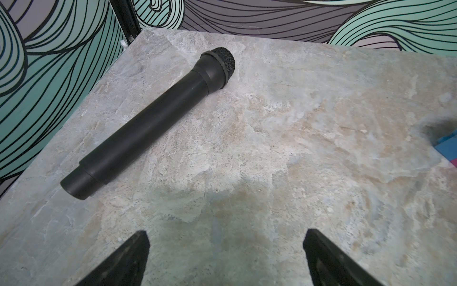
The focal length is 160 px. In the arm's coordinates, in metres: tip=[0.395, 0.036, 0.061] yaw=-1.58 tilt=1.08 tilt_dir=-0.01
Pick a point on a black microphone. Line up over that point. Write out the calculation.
Black microphone: pixel (153, 124)
Where the gripper would land: (226, 245)
Error right in the image ≈ -0.081 m
Error up in the image ≈ 0.108 m
Image right, in the arm's axes = (cos(yaw), sin(yaw)) = (cos(-1.58), sin(-1.58)) = (-0.009, -1.000)
Image up, in the arm's axes = (-sin(yaw), cos(yaw)) = (1.000, -0.009)
Move = error right * image right + error up * image up = -0.081 * (-0.009, -1.000) + 0.108 * (1.000, -0.009) = (0.109, 0.080) m
Target = tip + move = (0.395, 0.036) + (0.109, 0.080) = (0.504, 0.116) m
Length of the move = sqrt(0.109^2 + 0.080^2) = 0.135 m
Lined up before the move (within 0.02 m)? 0.135 >= 0.02, so no
